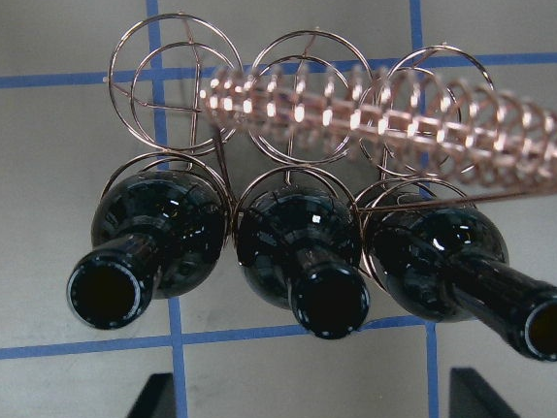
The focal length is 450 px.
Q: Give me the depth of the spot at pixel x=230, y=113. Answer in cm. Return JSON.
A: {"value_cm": 9.2}
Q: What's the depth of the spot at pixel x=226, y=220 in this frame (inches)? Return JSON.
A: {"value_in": 10.7}
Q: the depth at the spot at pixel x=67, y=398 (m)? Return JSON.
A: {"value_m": 0.403}
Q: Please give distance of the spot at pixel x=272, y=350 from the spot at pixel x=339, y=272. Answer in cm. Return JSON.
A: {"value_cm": 28.0}
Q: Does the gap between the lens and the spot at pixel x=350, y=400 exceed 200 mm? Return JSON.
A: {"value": true}
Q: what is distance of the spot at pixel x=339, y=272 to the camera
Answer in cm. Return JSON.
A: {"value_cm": 15.7}
